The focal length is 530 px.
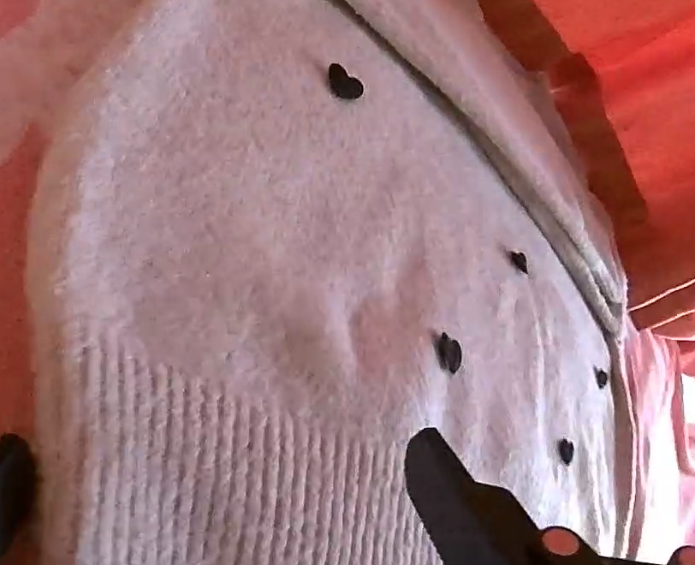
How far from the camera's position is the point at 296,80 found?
0.196 metres

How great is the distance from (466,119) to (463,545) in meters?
0.277

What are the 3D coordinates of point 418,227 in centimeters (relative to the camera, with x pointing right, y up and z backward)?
(3.1, 2.4, -23.0)

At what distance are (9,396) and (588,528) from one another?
1.248 ft

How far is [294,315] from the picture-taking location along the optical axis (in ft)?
0.505

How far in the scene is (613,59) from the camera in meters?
0.478

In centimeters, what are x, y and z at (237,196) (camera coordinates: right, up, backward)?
(-3.2, 2.5, -15.2)

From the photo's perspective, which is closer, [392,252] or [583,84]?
[392,252]

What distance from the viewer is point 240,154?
159mm

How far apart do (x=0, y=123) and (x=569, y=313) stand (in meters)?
0.370

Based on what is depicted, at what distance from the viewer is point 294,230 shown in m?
0.167

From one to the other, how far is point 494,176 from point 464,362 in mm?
147

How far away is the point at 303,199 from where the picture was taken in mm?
175

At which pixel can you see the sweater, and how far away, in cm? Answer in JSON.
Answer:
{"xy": [261, 281], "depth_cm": 14.8}

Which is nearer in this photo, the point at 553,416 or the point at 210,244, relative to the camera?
the point at 210,244

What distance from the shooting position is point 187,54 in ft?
0.515

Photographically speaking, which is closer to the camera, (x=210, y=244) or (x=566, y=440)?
(x=210, y=244)

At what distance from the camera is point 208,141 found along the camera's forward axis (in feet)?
0.494
